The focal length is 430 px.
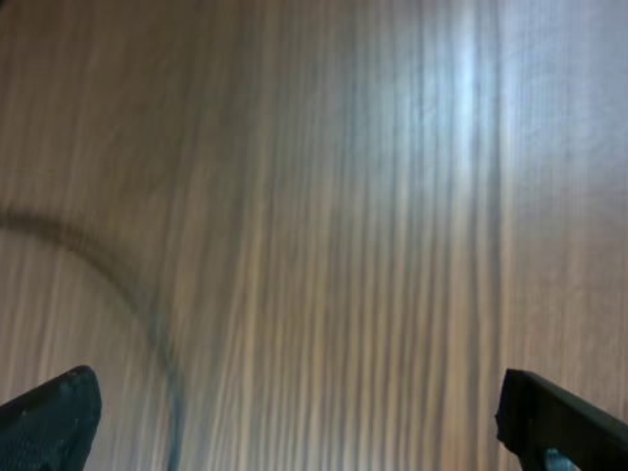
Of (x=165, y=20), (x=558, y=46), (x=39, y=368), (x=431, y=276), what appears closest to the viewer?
(x=39, y=368)

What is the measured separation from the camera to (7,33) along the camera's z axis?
183mm

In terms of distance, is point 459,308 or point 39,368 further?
point 459,308

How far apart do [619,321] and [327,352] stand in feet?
0.619

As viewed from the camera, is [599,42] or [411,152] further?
[599,42]

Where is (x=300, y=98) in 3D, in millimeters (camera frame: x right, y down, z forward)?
(-7, -70, 216)

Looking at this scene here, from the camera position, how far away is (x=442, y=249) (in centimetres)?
23.3

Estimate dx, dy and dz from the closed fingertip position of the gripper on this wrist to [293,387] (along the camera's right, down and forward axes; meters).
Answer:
(-0.008, 0.040, 0.112)

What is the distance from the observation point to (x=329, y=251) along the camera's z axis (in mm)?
216

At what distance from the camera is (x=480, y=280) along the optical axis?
23.8 cm

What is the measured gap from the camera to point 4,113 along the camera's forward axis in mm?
180

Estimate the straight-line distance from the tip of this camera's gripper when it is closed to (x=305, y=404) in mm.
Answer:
123

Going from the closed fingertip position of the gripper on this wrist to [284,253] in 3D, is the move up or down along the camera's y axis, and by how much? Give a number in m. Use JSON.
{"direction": "up", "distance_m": 0.026}

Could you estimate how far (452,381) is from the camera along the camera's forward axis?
0.753 feet

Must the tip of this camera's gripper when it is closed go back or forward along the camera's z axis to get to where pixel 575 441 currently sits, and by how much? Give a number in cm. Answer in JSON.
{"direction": "back", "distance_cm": 2.2}

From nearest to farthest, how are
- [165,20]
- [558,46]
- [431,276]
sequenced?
[165,20] → [431,276] → [558,46]

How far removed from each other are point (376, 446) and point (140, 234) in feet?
0.513

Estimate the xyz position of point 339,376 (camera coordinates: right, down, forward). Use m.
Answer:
(0.013, 0.071, 0.213)

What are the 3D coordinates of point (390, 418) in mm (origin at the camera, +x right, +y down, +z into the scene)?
(39, 94, 219)

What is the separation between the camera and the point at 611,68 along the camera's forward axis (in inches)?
10.78

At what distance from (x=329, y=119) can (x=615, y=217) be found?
0.194 m

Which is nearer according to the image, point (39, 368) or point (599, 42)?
point (39, 368)

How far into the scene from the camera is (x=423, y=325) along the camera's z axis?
22.7 centimetres

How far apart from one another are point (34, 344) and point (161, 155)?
0.099 metres

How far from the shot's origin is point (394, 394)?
0.723 ft

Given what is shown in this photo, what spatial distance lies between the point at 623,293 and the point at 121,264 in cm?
29.0

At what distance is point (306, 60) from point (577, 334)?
8.74 inches
